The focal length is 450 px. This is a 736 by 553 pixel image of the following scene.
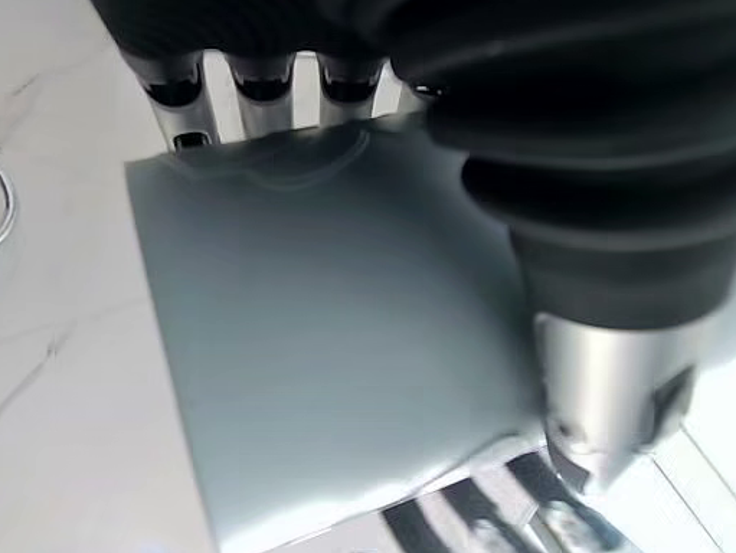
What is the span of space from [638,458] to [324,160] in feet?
0.259

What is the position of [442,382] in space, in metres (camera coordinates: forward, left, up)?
(0.082, -0.014, -0.020)

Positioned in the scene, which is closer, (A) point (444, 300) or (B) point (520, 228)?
(B) point (520, 228)

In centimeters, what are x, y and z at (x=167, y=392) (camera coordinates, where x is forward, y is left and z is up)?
(79.4, 36.8, -21.3)

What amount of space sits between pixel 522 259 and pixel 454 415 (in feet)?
0.104

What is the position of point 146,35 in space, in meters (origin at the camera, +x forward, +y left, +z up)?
(0.074, 0.037, 0.040)

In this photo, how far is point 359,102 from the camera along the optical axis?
0.428ft

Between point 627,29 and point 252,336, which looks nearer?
point 627,29

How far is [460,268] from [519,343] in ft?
0.058

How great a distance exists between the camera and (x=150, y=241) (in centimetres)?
8.1

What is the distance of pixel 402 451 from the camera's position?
7.9 cm

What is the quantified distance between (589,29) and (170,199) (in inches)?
2.85

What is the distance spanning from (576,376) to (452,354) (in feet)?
0.067

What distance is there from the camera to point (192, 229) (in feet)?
0.270

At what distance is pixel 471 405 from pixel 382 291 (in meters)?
0.027

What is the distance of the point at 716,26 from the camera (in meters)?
0.043

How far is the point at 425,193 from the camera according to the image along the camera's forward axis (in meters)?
0.091

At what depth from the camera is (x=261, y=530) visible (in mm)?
72

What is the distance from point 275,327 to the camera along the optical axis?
3.07 inches

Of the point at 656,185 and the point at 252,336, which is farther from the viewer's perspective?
the point at 252,336

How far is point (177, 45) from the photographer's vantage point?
7.7 cm
